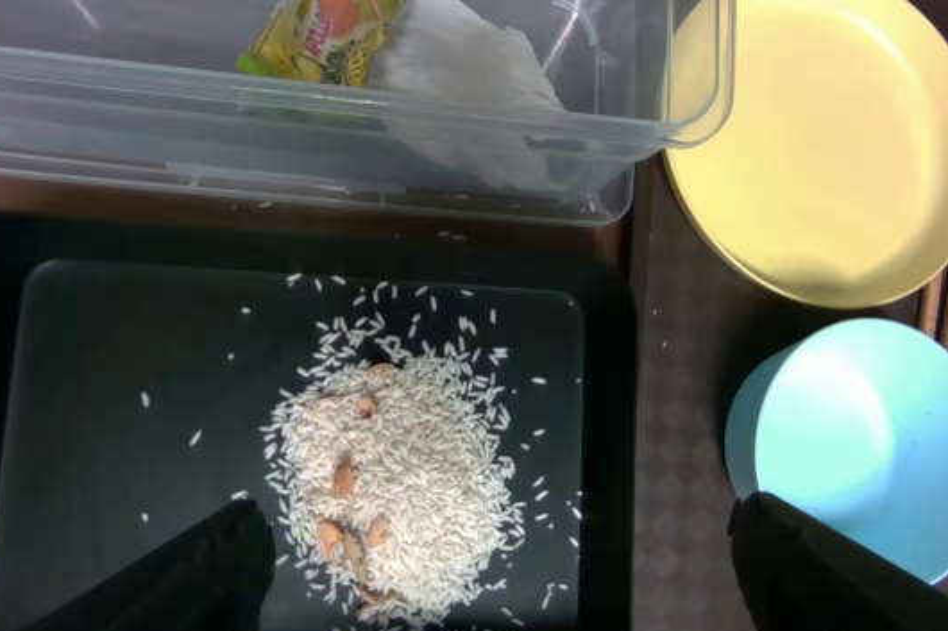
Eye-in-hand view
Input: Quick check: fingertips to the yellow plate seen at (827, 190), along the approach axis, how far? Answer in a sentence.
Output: For the fingertips to be even with the yellow plate seen at (827, 190), the arm must advance 24.2 centimeters.
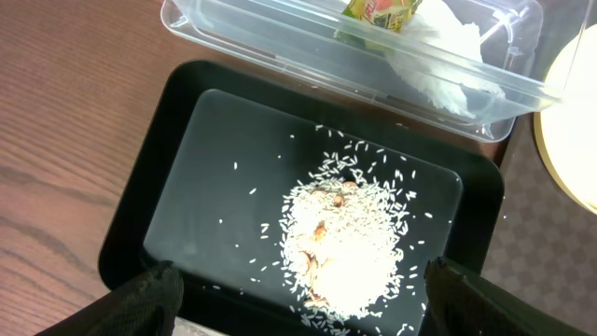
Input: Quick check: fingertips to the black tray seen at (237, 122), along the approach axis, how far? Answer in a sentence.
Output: For the fingertips to be even with the black tray seen at (237, 122), the arm must advance 18.7 centimeters.
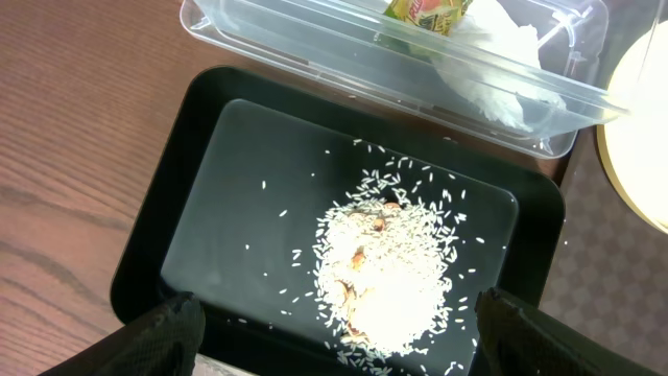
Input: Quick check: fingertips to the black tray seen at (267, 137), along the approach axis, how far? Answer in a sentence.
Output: For the fingertips to be even with the black tray seen at (267, 137), the arm must advance 18.7 centimeters.
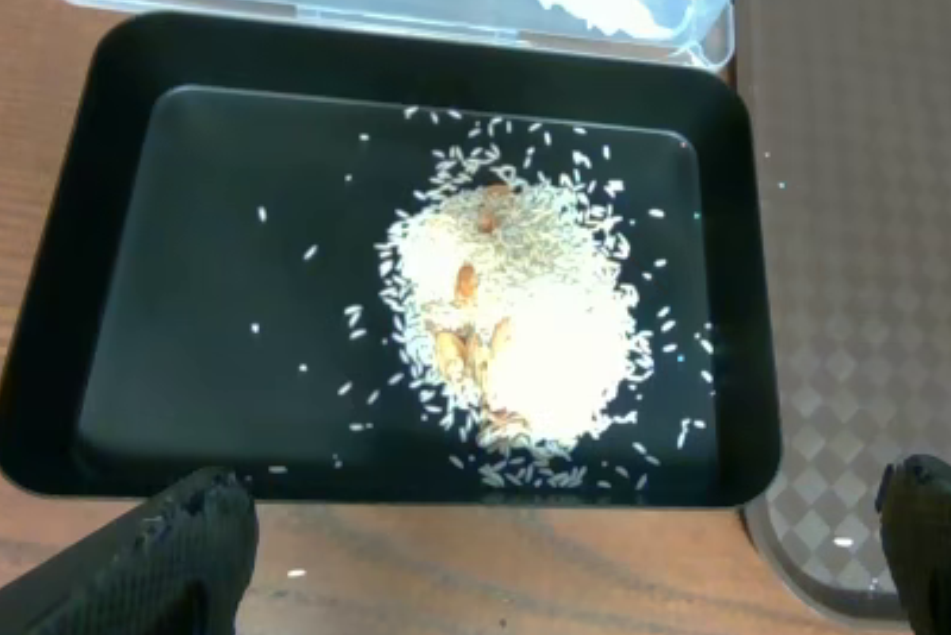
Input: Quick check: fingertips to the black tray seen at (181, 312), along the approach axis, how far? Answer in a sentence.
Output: For the fingertips to be even with the black tray seen at (181, 312), the arm must advance 18.7 centimeters.
